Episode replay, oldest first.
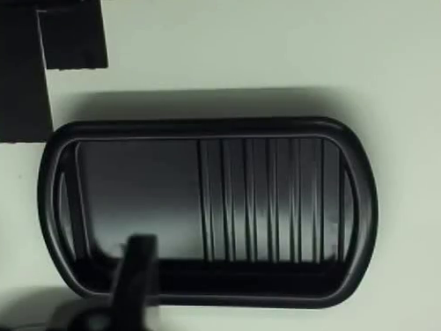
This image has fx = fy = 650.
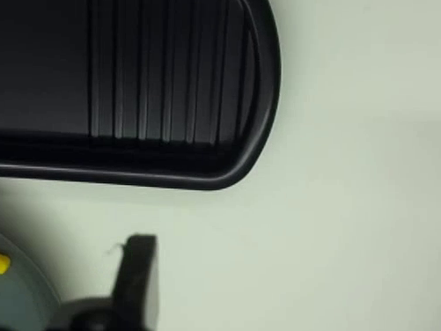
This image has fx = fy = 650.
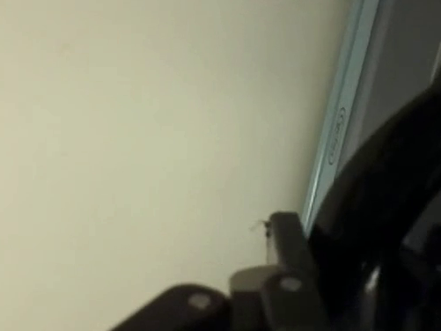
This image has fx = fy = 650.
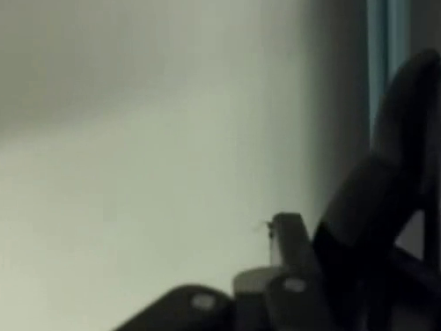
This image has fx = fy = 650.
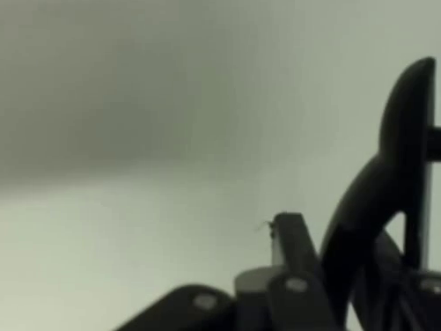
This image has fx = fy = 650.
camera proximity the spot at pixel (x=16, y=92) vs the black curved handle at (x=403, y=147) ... The black curved handle at (x=403, y=147).
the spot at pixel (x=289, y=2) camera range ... 21 centimetres.
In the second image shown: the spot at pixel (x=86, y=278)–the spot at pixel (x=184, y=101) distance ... 17 centimetres.
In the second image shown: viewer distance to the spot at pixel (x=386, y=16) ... 44 centimetres.
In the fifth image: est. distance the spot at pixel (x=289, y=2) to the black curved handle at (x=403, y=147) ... 9 centimetres.
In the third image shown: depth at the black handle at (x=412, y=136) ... 14 centimetres.
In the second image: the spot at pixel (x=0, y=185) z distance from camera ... 49 centimetres.
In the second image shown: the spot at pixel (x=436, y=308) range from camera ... 52 centimetres.
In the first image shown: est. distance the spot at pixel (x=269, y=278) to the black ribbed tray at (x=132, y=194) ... 13 centimetres.
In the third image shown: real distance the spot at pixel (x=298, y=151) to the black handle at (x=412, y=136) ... 20 centimetres.
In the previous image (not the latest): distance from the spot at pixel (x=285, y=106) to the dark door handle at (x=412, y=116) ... 15 centimetres.
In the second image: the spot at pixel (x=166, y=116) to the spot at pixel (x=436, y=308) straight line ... 26 centimetres.
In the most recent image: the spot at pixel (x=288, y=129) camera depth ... 22 centimetres.
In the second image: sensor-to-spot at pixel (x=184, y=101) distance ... 46 centimetres.
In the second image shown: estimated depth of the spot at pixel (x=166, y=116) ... 47 centimetres.
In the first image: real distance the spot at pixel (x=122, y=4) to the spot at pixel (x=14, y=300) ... 28 centimetres.
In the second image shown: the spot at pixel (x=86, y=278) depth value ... 52 centimetres.
